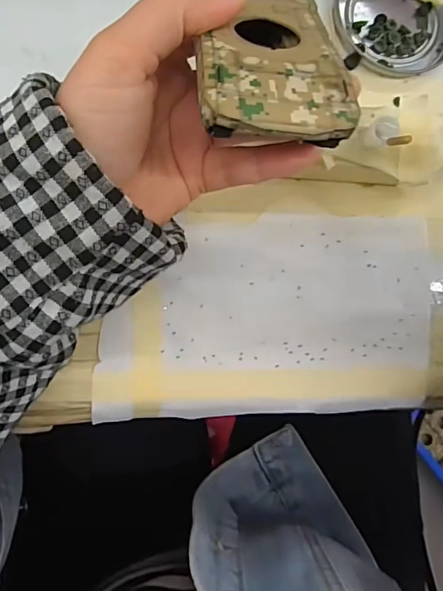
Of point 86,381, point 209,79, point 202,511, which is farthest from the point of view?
point 202,511

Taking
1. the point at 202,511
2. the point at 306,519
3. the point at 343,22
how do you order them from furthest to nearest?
the point at 306,519, the point at 202,511, the point at 343,22

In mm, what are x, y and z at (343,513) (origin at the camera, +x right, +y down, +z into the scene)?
(102, 185, 452)

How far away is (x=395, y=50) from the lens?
0.931 ft

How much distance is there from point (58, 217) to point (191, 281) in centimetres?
12.3

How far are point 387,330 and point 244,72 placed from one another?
7.36 inches

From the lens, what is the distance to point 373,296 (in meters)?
0.281

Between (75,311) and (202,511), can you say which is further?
(202,511)

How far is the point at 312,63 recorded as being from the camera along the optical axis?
152mm

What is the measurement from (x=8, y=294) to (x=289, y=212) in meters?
0.171

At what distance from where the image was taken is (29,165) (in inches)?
5.44

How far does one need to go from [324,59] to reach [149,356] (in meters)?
0.168

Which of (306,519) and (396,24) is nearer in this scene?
(396,24)

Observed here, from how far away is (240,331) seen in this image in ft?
0.873

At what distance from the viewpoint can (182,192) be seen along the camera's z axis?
19.8cm

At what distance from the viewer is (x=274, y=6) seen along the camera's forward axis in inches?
6.93

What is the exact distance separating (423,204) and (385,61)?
9.2cm

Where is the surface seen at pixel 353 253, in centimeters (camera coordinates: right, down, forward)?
(7.5, -2.6, 27.9)

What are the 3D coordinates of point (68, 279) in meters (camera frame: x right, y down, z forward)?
(-0.051, -0.006, 0.152)

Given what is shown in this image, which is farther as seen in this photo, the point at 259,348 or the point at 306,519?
the point at 306,519

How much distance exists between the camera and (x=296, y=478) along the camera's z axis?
45.7 centimetres

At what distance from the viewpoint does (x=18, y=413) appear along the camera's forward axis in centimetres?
20.9
